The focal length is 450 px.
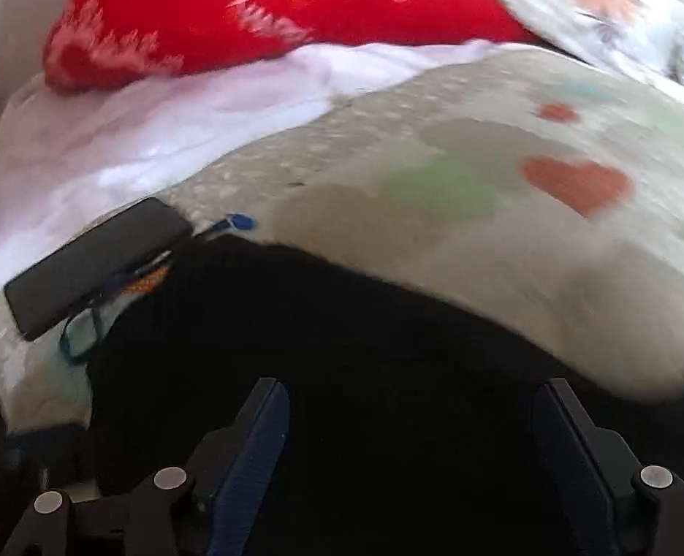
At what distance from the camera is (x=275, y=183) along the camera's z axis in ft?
1.220

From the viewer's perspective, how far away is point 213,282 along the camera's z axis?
0.223 m

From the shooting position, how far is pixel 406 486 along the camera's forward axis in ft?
0.503

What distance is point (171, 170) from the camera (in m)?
0.426

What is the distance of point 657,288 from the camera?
22.4cm

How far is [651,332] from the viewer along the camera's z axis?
0.202 meters

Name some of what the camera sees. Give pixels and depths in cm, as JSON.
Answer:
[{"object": "red pillow", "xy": [270, 1], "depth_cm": 62.2}, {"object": "pants", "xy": [402, 375], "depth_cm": 18.1}]

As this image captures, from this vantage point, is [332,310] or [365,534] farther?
[332,310]

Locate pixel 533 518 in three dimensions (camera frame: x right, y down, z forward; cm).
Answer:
(6.6, 8.8, 13.6)

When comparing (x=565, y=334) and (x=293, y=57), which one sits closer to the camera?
(x=565, y=334)

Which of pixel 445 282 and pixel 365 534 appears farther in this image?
pixel 445 282

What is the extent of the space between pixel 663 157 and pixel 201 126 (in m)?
0.512

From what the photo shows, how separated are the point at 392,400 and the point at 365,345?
0.029 metres

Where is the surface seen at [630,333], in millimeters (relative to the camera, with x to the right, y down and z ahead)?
(153, 31, 205)

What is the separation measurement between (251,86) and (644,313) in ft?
1.950

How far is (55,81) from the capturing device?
2.400ft

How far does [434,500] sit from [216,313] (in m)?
0.128

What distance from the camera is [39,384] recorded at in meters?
0.234
